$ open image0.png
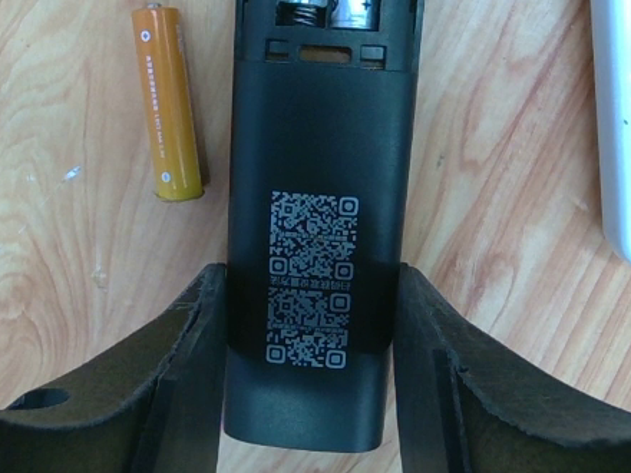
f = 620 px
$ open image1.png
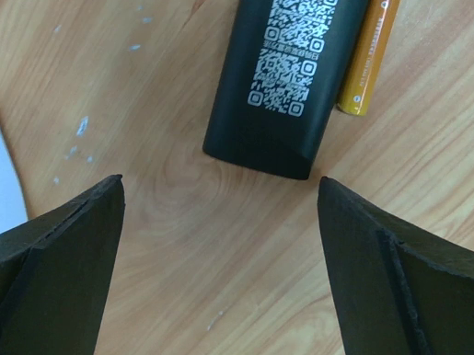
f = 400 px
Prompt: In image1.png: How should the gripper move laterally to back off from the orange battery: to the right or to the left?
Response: Left

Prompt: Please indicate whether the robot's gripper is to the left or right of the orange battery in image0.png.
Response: Right

